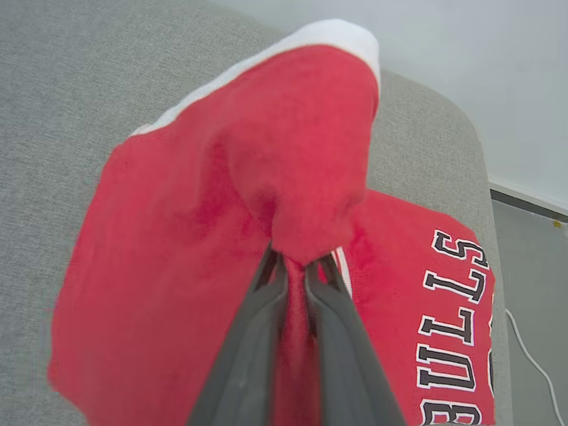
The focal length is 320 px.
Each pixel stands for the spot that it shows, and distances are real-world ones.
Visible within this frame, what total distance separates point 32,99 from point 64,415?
0.200m

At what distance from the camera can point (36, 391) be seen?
170 millimetres

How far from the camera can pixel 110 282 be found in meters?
0.170

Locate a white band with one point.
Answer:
[339, 35]

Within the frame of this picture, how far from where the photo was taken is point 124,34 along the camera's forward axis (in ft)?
0.888

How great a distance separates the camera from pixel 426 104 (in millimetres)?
366

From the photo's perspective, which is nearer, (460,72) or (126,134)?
(126,134)

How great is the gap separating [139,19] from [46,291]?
0.761 feet

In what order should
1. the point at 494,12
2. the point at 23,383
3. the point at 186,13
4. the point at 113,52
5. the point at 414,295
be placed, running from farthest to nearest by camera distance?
the point at 494,12 → the point at 186,13 → the point at 113,52 → the point at 414,295 → the point at 23,383

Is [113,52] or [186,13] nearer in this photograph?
[113,52]

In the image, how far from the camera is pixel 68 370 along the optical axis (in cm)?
16.6

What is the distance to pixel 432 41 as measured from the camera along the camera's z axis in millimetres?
476

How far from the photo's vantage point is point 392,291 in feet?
0.687

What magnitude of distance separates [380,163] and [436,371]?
0.182m

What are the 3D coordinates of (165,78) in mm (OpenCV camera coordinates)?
(-93, -105, 262)

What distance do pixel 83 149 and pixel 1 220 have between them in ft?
0.207

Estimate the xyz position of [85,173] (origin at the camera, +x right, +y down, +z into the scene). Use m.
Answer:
(-0.128, -0.025, 0.214)

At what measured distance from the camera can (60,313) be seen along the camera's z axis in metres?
0.179
